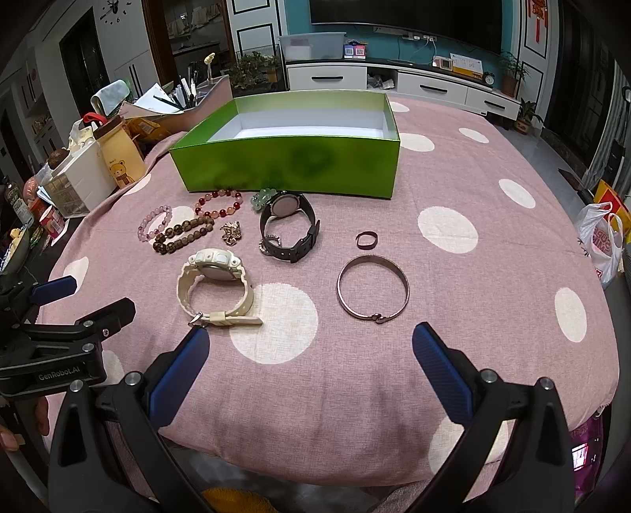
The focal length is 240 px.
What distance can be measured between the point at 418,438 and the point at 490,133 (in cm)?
61.1

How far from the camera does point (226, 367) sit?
0.164 meters

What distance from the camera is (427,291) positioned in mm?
191

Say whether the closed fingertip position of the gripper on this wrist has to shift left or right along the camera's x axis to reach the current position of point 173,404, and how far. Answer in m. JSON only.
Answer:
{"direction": "left", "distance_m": 0.052}

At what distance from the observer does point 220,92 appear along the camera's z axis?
0.472 meters

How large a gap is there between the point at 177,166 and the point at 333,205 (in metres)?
0.213

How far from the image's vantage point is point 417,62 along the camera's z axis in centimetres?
143.5

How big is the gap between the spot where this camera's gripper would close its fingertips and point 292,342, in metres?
0.056

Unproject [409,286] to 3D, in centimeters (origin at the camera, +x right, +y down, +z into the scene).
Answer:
(8.4, 2.6, 19.6)

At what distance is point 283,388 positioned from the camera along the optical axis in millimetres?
154

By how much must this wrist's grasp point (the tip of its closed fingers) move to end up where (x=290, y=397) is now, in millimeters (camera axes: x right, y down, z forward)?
(-16, 63, 20)

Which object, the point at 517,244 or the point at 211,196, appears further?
the point at 211,196

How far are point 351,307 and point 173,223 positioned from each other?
0.783ft

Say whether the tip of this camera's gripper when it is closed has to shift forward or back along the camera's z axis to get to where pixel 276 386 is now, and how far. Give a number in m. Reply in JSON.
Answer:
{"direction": "forward", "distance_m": 0.025}

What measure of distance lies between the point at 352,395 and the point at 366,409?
0.55 inches

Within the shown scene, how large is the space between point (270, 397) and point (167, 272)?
0.167m

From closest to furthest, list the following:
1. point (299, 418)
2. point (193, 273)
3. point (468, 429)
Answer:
point (468, 429) < point (299, 418) < point (193, 273)

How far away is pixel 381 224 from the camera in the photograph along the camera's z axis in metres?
0.242

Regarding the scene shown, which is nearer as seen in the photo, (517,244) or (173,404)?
(173,404)

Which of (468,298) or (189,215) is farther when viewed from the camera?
(189,215)

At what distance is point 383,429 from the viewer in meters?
0.129

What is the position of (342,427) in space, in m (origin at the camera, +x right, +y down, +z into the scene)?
(0.020, 0.115, 0.133)

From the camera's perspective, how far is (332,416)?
0.138m

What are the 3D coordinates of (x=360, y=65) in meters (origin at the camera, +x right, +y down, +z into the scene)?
(0.360, -1.413, 1.362)

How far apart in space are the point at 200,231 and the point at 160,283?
0.073m

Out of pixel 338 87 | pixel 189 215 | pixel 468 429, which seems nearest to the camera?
pixel 468 429

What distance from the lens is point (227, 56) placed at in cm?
263.0
